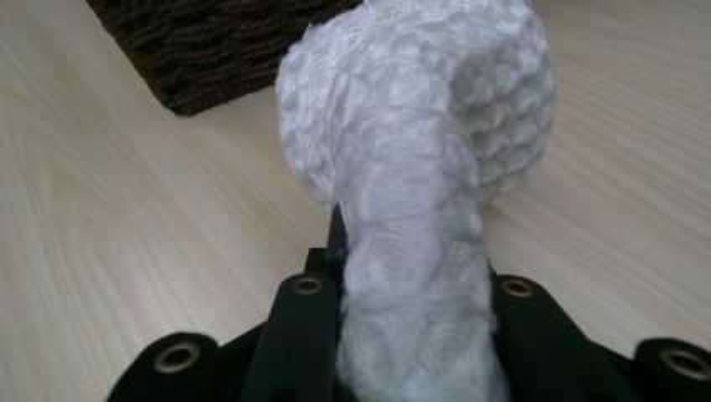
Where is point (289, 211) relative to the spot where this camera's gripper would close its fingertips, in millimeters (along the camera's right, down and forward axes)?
(-39, -2, 53)

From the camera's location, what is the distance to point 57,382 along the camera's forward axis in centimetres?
13.2

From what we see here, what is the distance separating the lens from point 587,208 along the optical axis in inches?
6.25

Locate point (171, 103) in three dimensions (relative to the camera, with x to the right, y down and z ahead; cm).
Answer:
(-9.6, -5.1, 19.0)

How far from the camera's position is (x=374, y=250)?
0.067 meters

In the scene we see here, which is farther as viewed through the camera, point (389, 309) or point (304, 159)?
point (304, 159)

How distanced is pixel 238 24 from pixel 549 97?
0.148 m

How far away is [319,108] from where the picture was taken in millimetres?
99

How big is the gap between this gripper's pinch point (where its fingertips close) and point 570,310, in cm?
8.5

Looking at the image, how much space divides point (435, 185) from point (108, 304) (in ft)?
0.478

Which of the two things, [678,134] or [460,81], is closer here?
[460,81]

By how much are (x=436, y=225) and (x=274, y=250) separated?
103 millimetres

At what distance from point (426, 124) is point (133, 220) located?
0.495ft

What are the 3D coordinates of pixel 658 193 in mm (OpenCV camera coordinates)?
(135, -3, 161)

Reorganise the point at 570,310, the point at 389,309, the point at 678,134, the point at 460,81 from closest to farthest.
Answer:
the point at 389,309, the point at 460,81, the point at 570,310, the point at 678,134

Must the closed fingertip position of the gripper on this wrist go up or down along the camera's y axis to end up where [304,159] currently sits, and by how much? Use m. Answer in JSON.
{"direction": "up", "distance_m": 0.019}

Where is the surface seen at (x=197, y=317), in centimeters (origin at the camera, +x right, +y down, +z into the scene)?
(-6.2, 4.6, 14.3)

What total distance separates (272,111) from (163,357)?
0.157 metres

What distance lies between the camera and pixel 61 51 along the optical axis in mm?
236

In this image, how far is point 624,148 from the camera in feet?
0.573

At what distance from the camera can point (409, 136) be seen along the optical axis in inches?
2.91

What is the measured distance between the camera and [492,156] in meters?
0.101

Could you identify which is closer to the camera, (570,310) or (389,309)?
(389,309)

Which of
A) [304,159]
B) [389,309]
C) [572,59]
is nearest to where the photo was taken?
[389,309]

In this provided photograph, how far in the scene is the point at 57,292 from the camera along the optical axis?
0.150 m

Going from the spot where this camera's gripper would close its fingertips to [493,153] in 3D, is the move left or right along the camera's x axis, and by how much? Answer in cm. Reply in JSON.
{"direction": "right", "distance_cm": 2.9}

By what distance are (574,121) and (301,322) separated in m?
0.181
